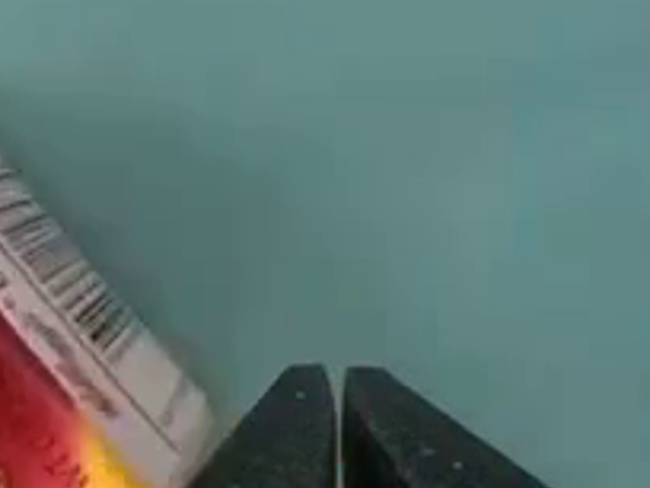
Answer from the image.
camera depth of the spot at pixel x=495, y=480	79 millimetres
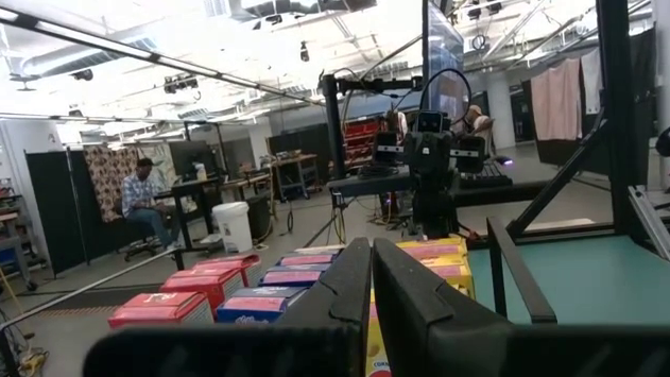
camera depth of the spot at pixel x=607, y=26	618 millimetres
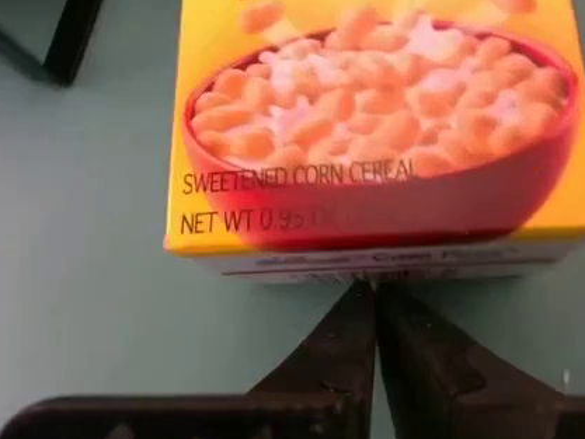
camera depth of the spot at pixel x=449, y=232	70 millimetres
